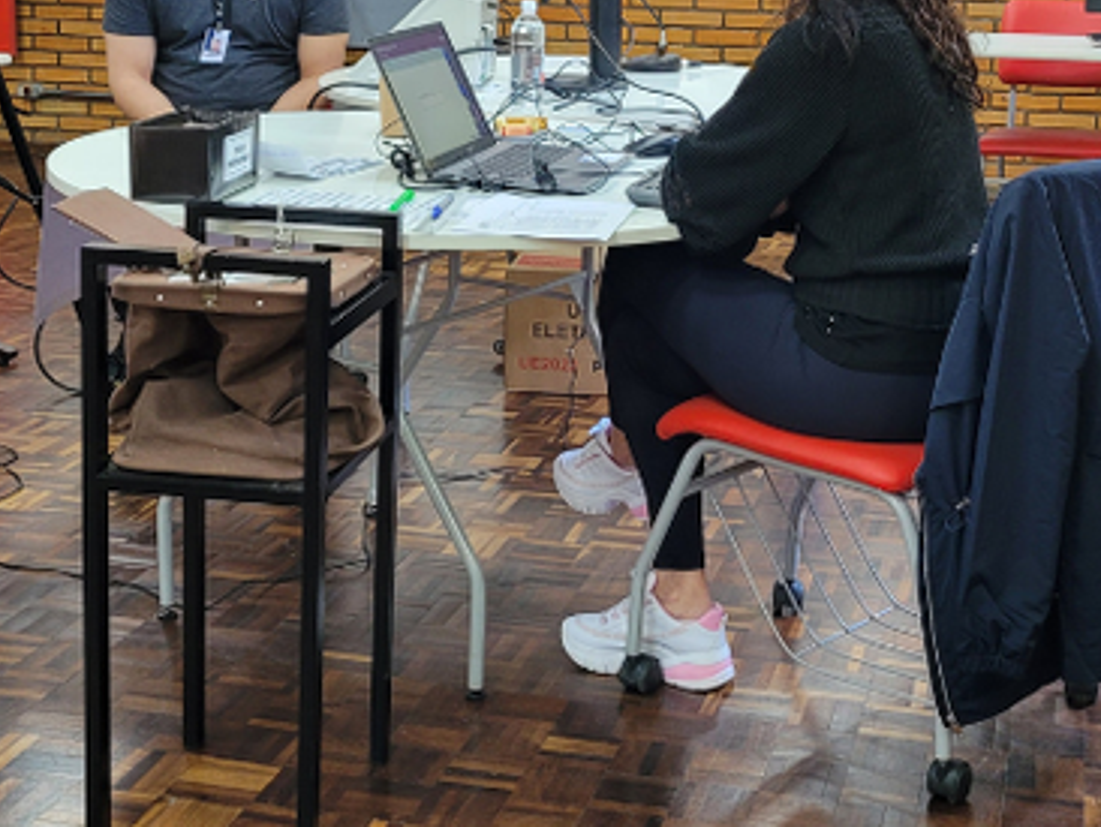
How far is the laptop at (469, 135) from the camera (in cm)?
294.3
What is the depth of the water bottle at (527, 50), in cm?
385.7
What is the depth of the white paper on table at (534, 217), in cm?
254.3
